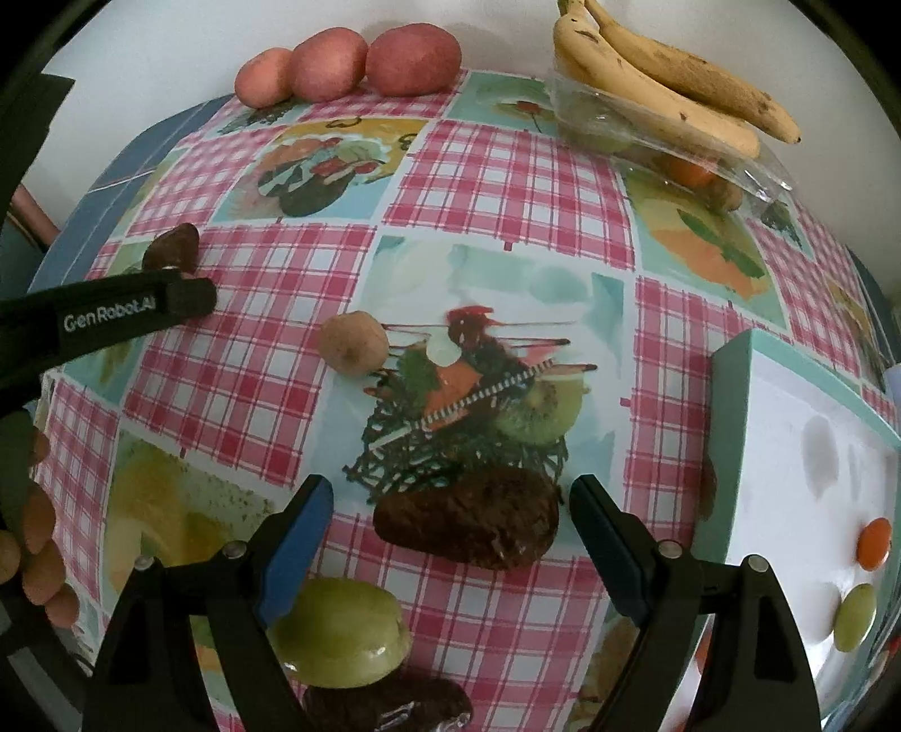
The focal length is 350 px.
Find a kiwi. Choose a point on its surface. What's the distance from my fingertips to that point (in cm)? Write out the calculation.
Where the fingertips would meet: pixel (451, 482), depth ≈ 12.9 cm
Kiwi: pixel (542, 415), depth ≈ 12.5 cm
Forward = object depth - fingertip depth = 12.5 - 12.9 = -0.4 cm
Right of the fingertips ≈ 3.4 cm
Down from the fingertips ≈ -2.6 cm
Straight-line distance = √(forward² + right² + down²) = √((-0.4)² + 3.4² + (-2.6)²) = 4.3 cm
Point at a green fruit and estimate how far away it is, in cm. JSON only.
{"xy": [342, 636], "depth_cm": 7.2}
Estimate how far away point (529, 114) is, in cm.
19.5
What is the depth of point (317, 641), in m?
0.071
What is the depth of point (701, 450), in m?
0.118
